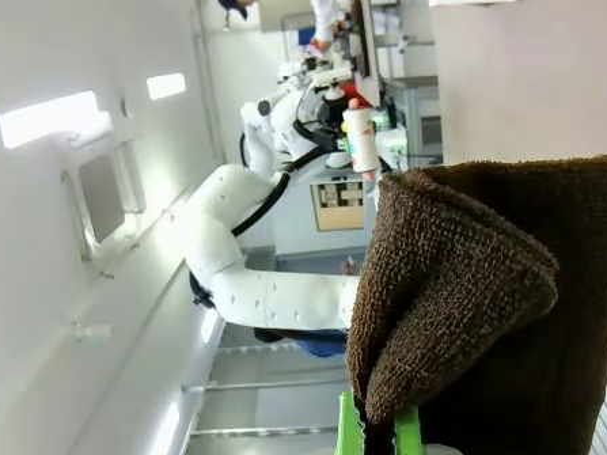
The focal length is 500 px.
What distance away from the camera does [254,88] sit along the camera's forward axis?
18.050 ft

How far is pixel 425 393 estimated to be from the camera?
121mm

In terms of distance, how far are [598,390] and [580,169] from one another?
0.067 m

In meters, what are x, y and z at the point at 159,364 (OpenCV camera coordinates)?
(-1.016, 0.959, 3.302)

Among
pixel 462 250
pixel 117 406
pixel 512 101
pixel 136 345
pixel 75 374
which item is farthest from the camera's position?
pixel 136 345

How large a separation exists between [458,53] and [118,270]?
271.0cm

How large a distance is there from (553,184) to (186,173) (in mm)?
4622

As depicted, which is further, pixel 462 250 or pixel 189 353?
pixel 189 353

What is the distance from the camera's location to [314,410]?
3550mm

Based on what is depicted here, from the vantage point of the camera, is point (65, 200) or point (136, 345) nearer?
point (65, 200)

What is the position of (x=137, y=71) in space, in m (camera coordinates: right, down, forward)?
(-1.294, -1.262, 3.669)

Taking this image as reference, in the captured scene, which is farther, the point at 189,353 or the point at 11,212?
the point at 189,353

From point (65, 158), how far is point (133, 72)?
50.96 inches

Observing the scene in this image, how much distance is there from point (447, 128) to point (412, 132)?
51.32 inches

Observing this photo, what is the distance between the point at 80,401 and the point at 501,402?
2655mm

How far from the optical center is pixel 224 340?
14.727ft

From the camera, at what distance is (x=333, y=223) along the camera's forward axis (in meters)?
3.408

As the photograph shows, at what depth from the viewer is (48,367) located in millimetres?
2111

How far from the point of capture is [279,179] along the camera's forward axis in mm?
1090

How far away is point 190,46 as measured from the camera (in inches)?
199.83

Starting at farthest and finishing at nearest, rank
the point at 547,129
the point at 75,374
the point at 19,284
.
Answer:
1. the point at 75,374
2. the point at 19,284
3. the point at 547,129

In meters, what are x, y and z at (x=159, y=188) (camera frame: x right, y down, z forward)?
(-1.147, -0.329, 3.854)

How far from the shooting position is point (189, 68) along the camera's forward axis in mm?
4954
